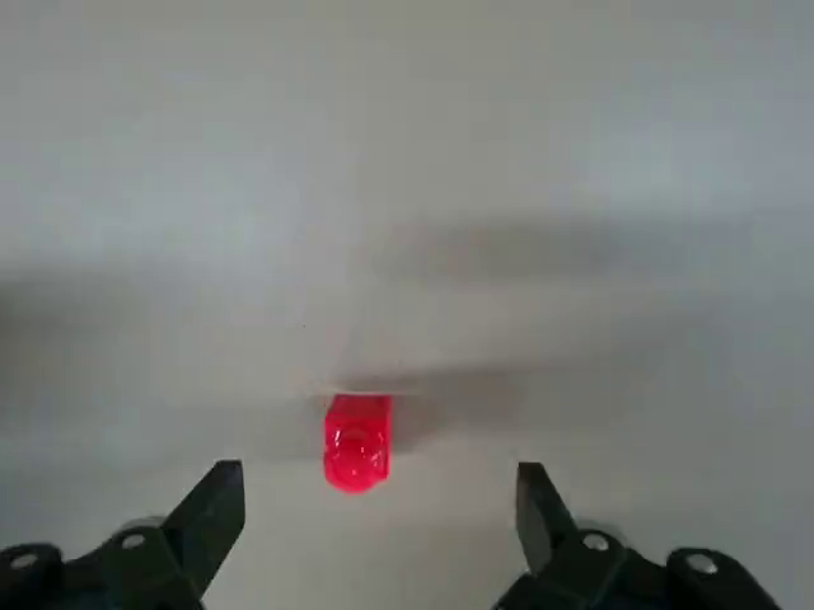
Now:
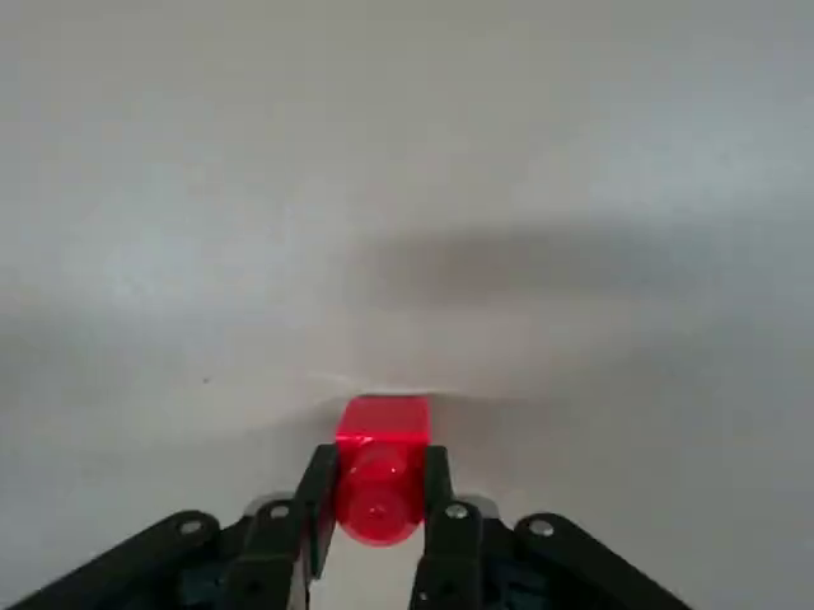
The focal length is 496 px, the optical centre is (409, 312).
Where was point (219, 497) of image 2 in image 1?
[309, 428]
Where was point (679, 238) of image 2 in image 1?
[683, 250]
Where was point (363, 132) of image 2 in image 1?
[445, 151]
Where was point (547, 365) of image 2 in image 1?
[572, 341]
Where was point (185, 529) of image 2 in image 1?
on the gripper
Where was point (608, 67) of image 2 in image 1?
[640, 114]
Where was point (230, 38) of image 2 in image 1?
[348, 69]
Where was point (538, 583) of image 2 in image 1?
on the gripper
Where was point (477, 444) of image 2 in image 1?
[513, 399]
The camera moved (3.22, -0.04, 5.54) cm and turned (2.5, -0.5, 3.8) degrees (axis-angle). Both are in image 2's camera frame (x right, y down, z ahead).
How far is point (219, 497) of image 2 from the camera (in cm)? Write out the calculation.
In image 1: (309, 428)
Lens distortion: small
Corrected for the turn = (309, 428) rotated by (-2.5, 0.5, -3.8) degrees = (321, 457)
Disparity in x = 321 − 219 = 102 px
Pixels from centre = 321 − 409 = -88 px
Depth = (focal length × move right − pixels from centre × move ahead) / disparity = (496 × 3.22 − (-88) × 5.54) / 102 = (1597.12 − (-487.52)) / 102 = 2084.64 / 102 = 20.4 cm
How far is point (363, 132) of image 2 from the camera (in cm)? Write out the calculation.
In image 1: (445, 151)
Lens distortion: small
Corrected for the turn = (445, 151) rotated by (-2.5, 0.5, -3.8) degrees = (439, 172)
Disparity in x = 439 − 363 = 76 px
Pixels from centre = 439 − 409 = 30 px
Depth = (focal length × move right − pixels from centre × move ahead) / disparity = (496 × 3.22 − 30 × 5.54) / 76 = (1597.12 − 166.2) / 76 = 1430.92 / 76 = 18.8 cm
